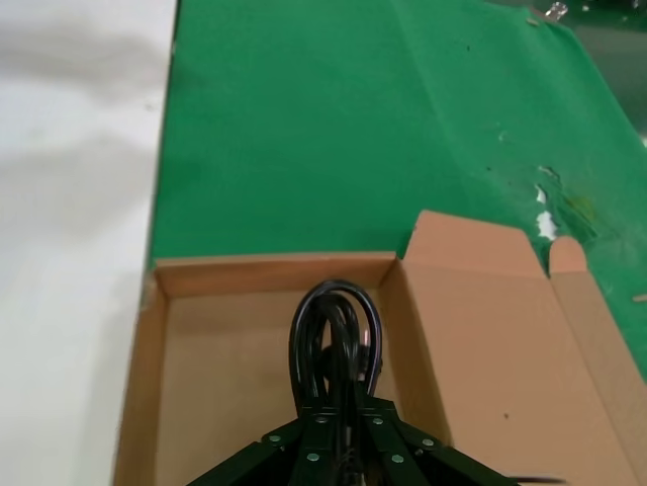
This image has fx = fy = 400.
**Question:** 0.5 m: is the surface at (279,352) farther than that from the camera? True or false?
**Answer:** False.

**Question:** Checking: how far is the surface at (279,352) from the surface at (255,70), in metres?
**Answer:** Approx. 0.320 m.

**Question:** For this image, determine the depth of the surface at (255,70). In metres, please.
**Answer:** Approx. 0.449 m.

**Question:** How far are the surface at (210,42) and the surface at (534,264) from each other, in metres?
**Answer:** Approx. 0.426 m.

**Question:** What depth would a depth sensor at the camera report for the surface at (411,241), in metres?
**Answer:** Approx. 0.310 m.

